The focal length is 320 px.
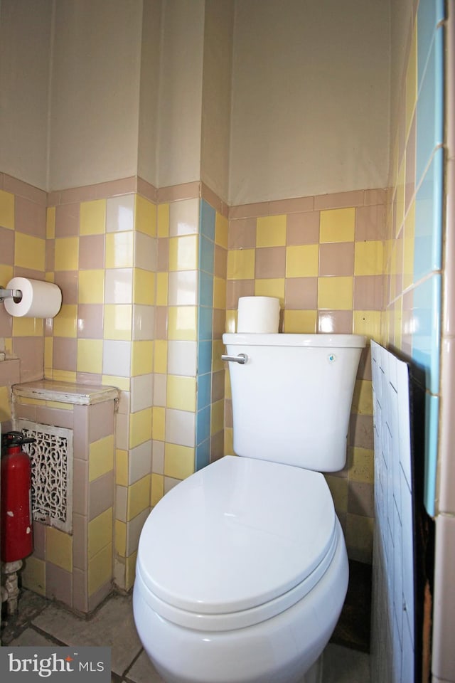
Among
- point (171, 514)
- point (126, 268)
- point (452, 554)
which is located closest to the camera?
point (452, 554)

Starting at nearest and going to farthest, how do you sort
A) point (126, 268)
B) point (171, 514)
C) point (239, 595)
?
point (239, 595) → point (171, 514) → point (126, 268)

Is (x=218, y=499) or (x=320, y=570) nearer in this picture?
(x=320, y=570)

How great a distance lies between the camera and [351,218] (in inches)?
44.4

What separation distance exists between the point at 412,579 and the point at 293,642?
0.92 ft

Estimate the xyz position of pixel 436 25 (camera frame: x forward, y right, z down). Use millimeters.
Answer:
(357, 232, -350)

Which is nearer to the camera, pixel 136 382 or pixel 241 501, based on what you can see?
pixel 241 501

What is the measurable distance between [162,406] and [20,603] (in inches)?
29.9

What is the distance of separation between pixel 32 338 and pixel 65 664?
3.13 feet

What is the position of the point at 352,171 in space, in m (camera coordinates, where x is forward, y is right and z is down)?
(1.13, 0.44, -0.60)

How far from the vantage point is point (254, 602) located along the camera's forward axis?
0.50 m

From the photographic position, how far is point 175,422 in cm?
113

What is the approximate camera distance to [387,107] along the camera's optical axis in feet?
3.60

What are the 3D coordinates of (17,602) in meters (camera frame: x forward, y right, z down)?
(1.01, -0.66, 0.82)

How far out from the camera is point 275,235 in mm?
1232

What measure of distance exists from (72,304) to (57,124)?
2.23 ft

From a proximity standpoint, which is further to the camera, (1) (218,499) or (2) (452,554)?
(1) (218,499)

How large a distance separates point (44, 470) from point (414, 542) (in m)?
1.09

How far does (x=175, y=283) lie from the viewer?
112cm

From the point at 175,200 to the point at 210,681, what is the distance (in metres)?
1.21

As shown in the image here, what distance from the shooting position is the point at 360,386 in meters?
1.12

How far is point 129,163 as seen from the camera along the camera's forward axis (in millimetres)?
1070

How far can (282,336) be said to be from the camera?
1.00 metres
